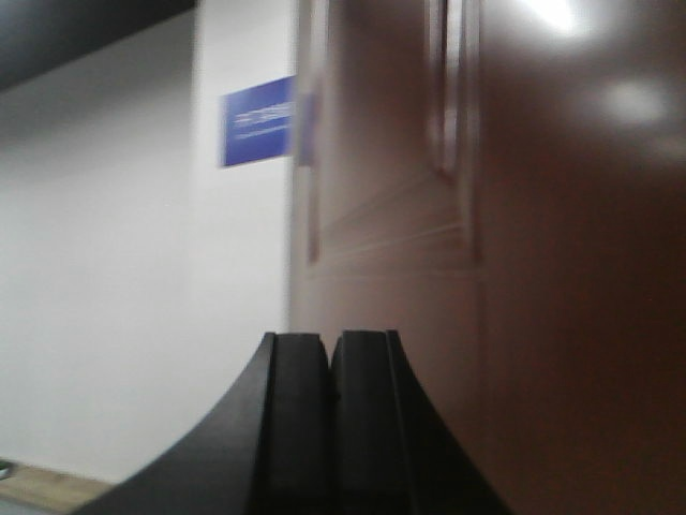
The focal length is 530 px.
[request] Next: depth of point (310, 395) minus depth of point (134, 488).
A. 2 inches B. 1 inch
[reply] B
[request] What's the range from the camera to point (230, 420)?
A. 3 inches B. 9 inches C. 5 inches
[reply] A
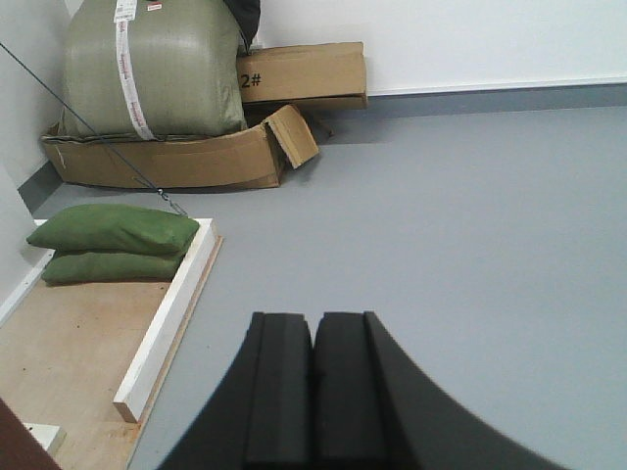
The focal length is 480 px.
[request] Next: depth of point (458, 226) minus depth of point (467, 324).
A. 23 inches B. 12 inches C. 42 inches
[reply] B
[request] What's the range from the camera to point (271, 42)?
A. 82 inches B. 46 inches C. 15 inches D. 26 inches
[reply] A
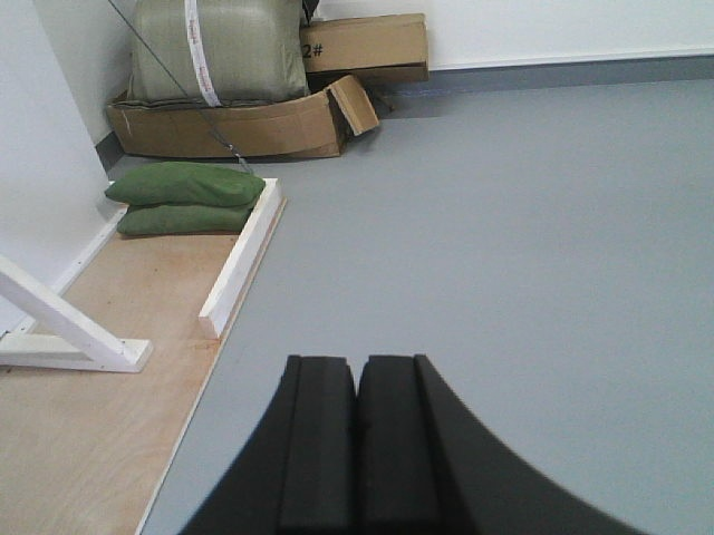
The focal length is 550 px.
[request] Next: depth of point (230, 122) minus depth of point (153, 274).
A. 31 inches B. 16 inches
[reply] B
[request] What's the range from the camera to point (592, 281)?
A. 35 inches B. 55 inches
[reply] B
